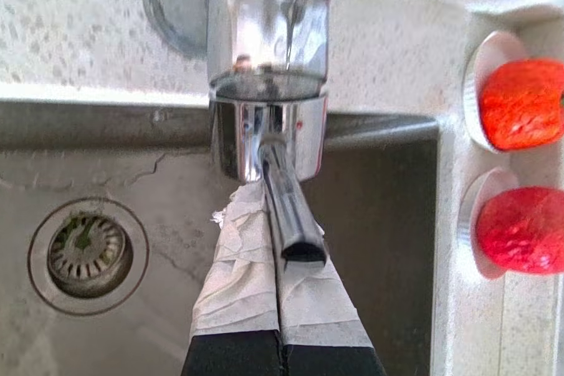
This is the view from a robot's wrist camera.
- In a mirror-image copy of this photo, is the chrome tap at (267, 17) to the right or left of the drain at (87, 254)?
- Left.
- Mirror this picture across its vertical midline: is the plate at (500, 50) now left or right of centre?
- Left.
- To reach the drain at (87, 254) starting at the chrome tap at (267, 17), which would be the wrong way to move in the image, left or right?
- Right.
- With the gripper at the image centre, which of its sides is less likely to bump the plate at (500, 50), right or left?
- Left.
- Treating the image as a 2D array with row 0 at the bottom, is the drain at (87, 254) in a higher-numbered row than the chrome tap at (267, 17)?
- No.
